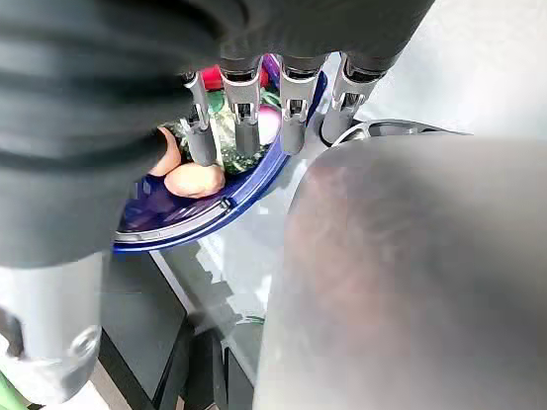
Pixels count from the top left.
Is distance camera to point x=536, y=213 smaller than 4 centimetres? nope
For the log: distance between point x=394, y=163 and point x=358, y=332? (Unit: centimetres) No need to be exact. Around 7 centimetres, point to point.
If I'm looking through this camera, how far away is point x=28, y=310? (Unit: centimetres) No need to be exact. It's about 6 centimetres away.
In this picture, how far from the camera is point x=358, y=332? (Unit: centimetres) No need to be exact. Roughly 7 centimetres from the viewpoint.
Point x=394, y=163 or point x=209, y=157: which one is nearer the camera? Point x=394, y=163 is nearer the lens.
Depth estimate for point x=540, y=288, please. (Unit: centimetres) No need to be exact. Roughly 7 centimetres.
distance from camera to point x=483, y=236? (Unit: centimetres) No need to be exact. I'd estimate 8 centimetres.
